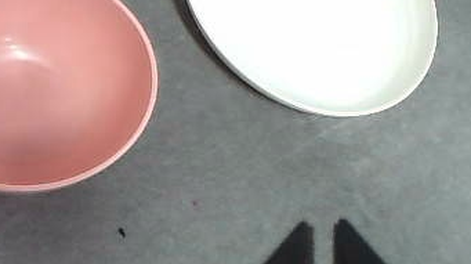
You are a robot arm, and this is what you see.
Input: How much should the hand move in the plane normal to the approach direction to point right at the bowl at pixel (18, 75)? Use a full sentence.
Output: To center the bowl at pixel (18, 75) on the tool axis, the gripper moves 16.9 centimeters to the left and 4.3 centimeters down.
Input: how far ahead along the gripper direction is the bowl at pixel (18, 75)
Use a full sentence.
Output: Along where the gripper points, the separation between its tips and the bowl at pixel (18, 75) is 22.2 centimeters.
